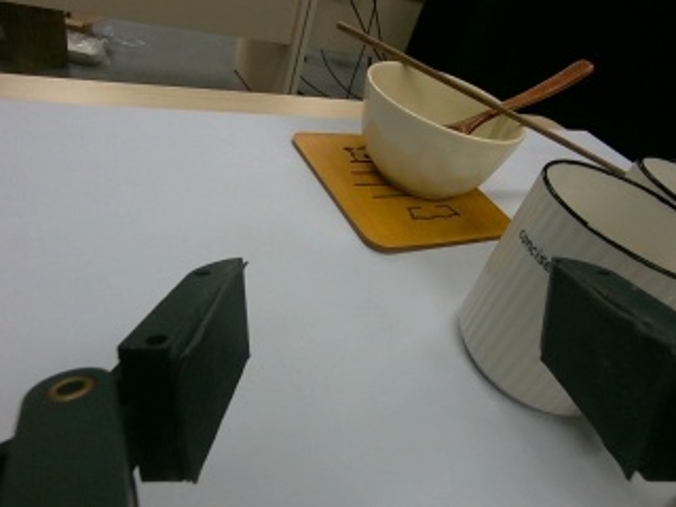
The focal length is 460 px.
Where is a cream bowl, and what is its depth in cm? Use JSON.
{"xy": [436, 163], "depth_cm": 29.8}
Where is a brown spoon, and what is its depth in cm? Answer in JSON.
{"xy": [577, 68], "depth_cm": 35.3}
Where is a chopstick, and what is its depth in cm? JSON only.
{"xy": [398, 55], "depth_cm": 34.2}
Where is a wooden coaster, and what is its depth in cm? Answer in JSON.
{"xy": [400, 222], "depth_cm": 30.5}
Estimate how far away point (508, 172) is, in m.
0.44
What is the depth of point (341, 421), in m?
0.19
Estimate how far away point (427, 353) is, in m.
0.23
